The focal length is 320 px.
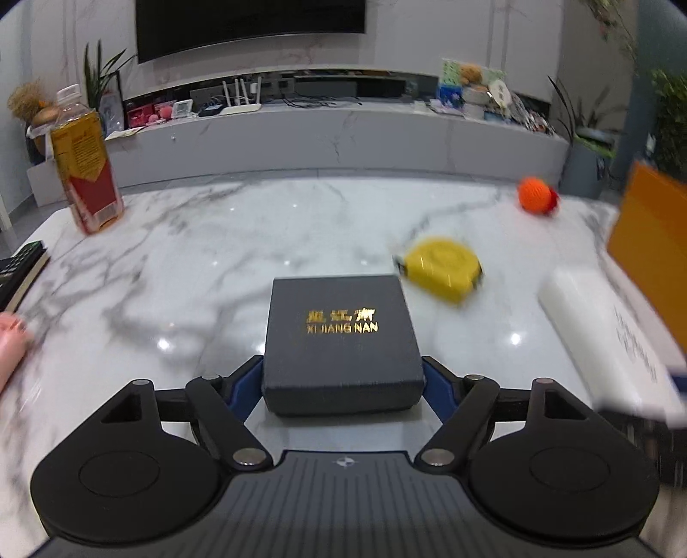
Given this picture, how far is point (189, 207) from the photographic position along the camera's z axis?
12.95 inches

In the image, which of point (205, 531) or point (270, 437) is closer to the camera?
point (205, 531)

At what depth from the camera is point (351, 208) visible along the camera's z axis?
325 mm

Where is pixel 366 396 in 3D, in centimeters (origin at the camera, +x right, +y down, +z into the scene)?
(0.9, 4.6, 12.8)

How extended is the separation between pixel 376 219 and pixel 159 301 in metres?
0.209

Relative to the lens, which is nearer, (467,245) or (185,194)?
(467,245)

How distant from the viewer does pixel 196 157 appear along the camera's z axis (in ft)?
4.592

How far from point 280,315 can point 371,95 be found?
1761mm

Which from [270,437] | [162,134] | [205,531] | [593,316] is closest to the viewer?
[205,531]

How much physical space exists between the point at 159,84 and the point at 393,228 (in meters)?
1.860

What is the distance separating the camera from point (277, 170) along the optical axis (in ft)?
4.876

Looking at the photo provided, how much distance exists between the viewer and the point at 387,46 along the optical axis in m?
1.305

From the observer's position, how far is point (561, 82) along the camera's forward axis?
4.319ft

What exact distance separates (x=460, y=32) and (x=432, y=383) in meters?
1.863

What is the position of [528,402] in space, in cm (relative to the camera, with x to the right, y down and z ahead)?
(5.8, 3.7, 8.5)

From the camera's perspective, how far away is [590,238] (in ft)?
1.017

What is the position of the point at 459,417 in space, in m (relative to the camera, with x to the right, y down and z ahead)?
(0.030, 0.035, 0.076)

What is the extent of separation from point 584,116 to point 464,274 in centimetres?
205.3

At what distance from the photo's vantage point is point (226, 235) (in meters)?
0.284

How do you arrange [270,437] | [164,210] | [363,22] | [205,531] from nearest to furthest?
[205,531], [270,437], [164,210], [363,22]

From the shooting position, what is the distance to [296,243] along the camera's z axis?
0.898 feet

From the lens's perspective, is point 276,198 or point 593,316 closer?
point 593,316

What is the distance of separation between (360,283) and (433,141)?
4.934 feet
